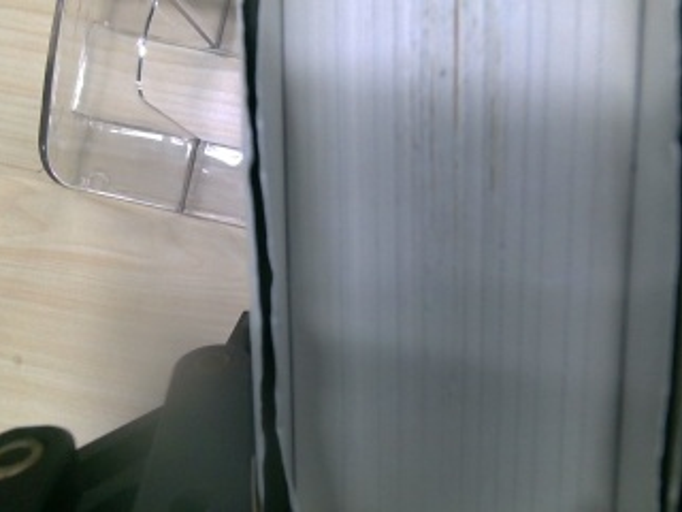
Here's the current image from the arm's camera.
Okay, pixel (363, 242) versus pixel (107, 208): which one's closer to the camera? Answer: Pixel (363, 242)
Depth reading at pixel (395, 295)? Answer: Roughly 6.1 centimetres
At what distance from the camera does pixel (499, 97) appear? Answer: Roughly 5.6 centimetres
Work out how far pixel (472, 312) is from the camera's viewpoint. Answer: Roughly 6.0 centimetres
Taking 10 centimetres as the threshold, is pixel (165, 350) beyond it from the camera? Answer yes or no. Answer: Yes
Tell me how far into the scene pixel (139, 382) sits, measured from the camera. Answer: Roughly 29.8 centimetres
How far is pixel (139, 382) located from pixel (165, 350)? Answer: Roughly 2.7 centimetres
